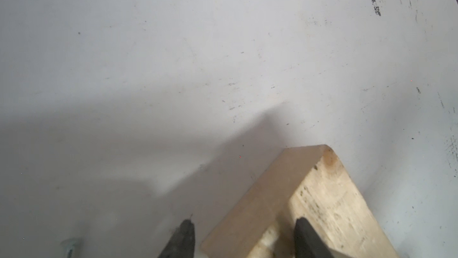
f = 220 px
**Distance the end effector must still advance to come level with the wooden block in centimetres? Answer in a sentence.**
The wooden block is 1.5 cm ahead.

**Which direction, left or right, aligns the end effector with the wooden block? Answer in a sentence.**
I'm going with right.

**In the gripper frame, how far must I translate up or down so I'm aligned with the wooden block in centimetres? Answer in a sentence.**
The wooden block is 0.8 cm up.

